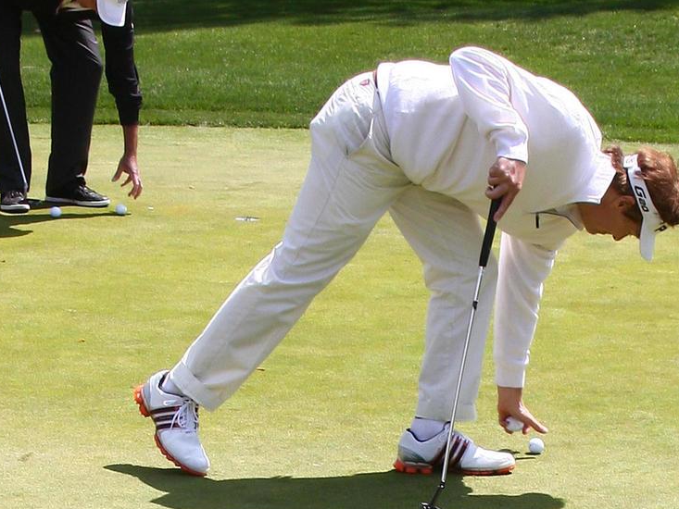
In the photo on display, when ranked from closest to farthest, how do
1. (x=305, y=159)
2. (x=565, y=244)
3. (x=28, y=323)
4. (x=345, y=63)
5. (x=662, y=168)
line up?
(x=662, y=168) → (x=28, y=323) → (x=565, y=244) → (x=305, y=159) → (x=345, y=63)

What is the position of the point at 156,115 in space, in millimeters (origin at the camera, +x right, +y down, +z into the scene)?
(-1405, -1070, 13144)

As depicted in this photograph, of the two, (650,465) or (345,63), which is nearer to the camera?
(650,465)

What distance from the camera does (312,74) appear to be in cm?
1597

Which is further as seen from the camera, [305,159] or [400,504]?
[305,159]

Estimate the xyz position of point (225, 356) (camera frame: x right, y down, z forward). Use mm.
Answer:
(-329, 296, 4974)

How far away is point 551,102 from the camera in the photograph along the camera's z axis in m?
4.60

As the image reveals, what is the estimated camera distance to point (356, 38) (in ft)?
59.2

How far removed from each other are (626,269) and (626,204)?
3.17 m

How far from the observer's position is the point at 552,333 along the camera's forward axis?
6.57 metres

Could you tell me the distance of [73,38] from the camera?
8846mm

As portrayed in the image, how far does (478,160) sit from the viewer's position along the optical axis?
465cm

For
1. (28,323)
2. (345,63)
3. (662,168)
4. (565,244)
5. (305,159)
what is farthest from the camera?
(345,63)

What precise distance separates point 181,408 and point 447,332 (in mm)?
803

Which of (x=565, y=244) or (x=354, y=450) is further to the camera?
(x=565, y=244)

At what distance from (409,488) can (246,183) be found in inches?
202

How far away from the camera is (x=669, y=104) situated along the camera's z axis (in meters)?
14.9

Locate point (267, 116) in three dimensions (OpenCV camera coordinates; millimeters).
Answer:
(-560, -1074, 13246)

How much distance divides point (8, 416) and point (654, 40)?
1371 cm

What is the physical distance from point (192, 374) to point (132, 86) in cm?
354

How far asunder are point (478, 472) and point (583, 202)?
0.94 meters

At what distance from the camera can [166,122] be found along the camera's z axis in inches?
508

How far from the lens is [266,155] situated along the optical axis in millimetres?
11183
